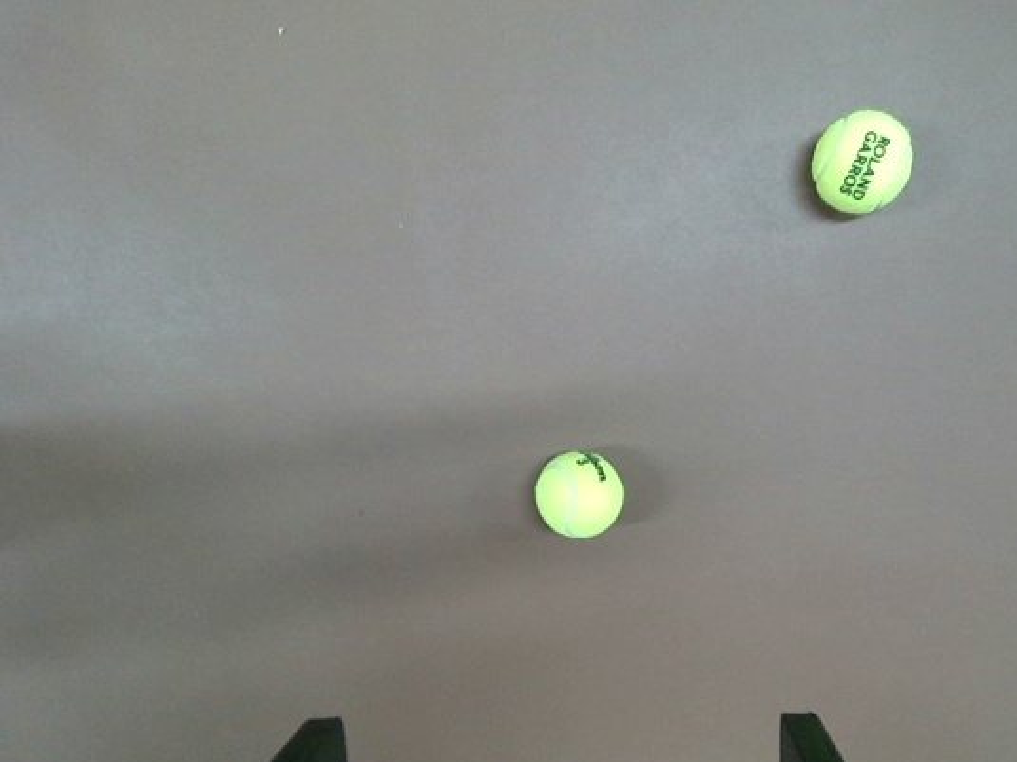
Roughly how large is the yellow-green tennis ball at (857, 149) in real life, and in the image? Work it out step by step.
Actual size ~ 6.7 cm
Opposite edges: (844, 116), (881, 208)
Apparent size = sqrt((881 - 844)**2 + (208 - 116)**2) = 99 px
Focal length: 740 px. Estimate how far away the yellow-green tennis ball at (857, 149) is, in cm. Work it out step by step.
Depth = focal length * actual size / apparent size = 740 * 6.7 / 99 = 50.1 cm
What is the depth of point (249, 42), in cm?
53.7
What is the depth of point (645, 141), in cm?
55.2
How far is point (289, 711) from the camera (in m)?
0.664
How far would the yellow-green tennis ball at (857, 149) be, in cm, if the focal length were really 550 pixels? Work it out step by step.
Depth = focal length * actual size / apparent size = 550 * 6.7 / 99 = 37.2 cm
